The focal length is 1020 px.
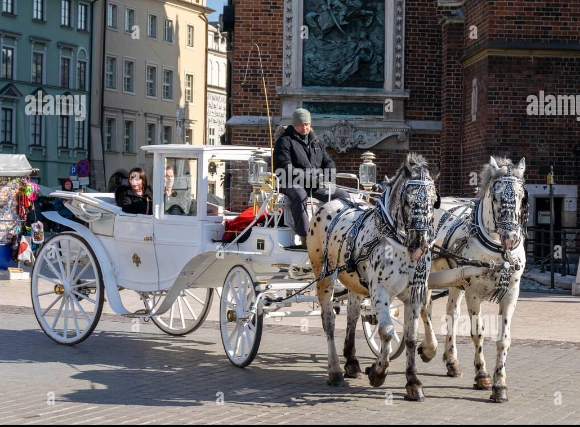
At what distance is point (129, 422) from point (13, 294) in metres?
10.5

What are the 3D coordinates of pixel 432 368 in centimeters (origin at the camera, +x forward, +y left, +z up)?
(998, -140, -152)

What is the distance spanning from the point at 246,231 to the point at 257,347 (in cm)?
115

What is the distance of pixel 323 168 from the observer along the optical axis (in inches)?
407

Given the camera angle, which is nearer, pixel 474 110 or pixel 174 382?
pixel 174 382

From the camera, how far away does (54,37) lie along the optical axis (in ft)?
178

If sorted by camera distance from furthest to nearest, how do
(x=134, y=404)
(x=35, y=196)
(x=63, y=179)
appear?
(x=63, y=179), (x=35, y=196), (x=134, y=404)

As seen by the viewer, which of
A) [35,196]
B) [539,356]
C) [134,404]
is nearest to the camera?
[134,404]

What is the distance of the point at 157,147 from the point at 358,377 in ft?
10.2

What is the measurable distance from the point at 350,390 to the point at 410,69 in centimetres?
1640

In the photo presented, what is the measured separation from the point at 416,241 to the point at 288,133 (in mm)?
2552

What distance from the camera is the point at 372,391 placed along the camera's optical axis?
8.63m

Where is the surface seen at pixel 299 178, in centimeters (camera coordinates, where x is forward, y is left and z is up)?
(986, -10, 34)

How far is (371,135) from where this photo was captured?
2377 centimetres

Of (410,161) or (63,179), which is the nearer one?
(410,161)

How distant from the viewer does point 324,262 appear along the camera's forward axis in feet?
30.4

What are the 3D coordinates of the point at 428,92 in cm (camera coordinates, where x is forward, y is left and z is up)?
(2426, -332, 289)

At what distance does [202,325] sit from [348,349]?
4.29 m

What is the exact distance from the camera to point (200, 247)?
1017cm

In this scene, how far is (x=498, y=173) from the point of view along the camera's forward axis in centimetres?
829

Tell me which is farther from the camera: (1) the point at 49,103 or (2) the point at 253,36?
(1) the point at 49,103

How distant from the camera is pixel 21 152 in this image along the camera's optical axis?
171 feet

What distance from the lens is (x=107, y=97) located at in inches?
2294
